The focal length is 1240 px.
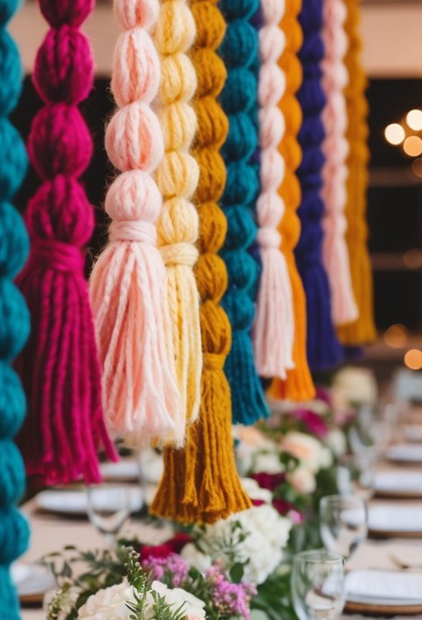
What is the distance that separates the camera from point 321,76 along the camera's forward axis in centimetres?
207

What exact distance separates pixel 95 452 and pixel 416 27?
21.4 ft

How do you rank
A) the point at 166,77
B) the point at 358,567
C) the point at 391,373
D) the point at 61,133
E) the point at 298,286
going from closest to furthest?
the point at 61,133 < the point at 166,77 < the point at 298,286 < the point at 358,567 < the point at 391,373

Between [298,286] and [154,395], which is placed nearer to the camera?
[154,395]

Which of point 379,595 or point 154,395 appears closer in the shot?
point 154,395

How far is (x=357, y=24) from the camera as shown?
2650 mm

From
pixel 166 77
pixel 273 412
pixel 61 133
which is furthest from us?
pixel 273 412

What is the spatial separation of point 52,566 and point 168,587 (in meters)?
0.25

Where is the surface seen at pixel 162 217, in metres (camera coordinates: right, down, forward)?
(-0.05, -0.10, 1.30)

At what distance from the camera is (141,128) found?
1.22m

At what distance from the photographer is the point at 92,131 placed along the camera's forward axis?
1695mm

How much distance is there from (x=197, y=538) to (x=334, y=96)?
1.00 metres

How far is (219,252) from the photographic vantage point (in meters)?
1.56

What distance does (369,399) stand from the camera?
402 cm

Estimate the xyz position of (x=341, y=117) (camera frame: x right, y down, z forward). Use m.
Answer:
(0.24, -0.36, 2.33)

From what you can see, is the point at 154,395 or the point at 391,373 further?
the point at 391,373

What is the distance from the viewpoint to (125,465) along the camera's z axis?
3.37 meters

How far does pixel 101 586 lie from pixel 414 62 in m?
6.05

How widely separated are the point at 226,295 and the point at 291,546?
0.72 meters

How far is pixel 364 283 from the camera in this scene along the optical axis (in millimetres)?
2613

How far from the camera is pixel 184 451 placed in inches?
52.9

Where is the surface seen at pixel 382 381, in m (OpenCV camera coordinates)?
(0.98, 0.41, 7.13)

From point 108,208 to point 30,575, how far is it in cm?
104
